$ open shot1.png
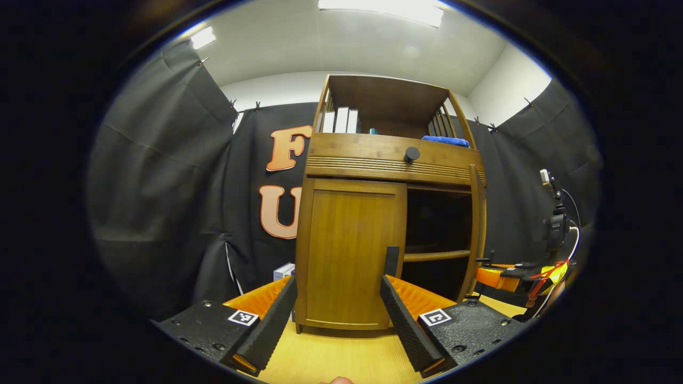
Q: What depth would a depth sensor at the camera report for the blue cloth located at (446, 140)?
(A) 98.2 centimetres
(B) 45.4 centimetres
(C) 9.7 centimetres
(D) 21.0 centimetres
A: B
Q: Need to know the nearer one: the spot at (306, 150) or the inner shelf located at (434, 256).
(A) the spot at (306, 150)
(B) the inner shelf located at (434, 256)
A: B
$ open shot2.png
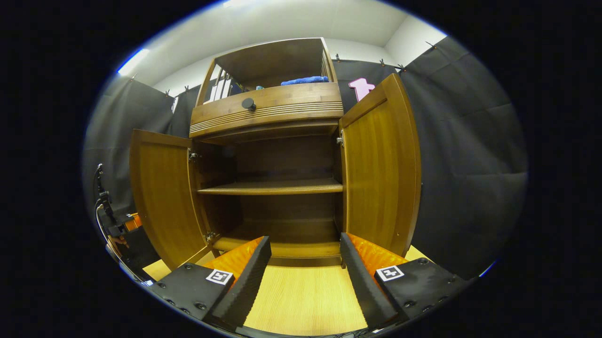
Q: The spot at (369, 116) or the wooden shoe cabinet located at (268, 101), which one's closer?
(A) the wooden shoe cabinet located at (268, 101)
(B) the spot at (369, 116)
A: B
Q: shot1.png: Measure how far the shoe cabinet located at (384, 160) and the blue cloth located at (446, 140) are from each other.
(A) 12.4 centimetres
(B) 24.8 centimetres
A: B
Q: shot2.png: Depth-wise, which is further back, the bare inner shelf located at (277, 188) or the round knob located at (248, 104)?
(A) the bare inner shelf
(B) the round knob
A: A
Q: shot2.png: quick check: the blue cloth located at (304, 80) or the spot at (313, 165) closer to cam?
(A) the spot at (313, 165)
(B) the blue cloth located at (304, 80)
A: B
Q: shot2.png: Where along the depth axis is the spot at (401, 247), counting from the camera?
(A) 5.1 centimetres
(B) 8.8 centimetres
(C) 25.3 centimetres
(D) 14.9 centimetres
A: D
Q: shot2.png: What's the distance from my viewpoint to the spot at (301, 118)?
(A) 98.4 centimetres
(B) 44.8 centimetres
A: B
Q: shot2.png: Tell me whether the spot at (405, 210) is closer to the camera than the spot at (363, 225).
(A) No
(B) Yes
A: B
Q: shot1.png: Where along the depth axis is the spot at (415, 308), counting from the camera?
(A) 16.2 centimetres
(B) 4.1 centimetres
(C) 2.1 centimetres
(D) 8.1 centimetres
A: D
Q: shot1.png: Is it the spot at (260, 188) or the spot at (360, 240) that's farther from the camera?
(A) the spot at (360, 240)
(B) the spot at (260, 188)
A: B
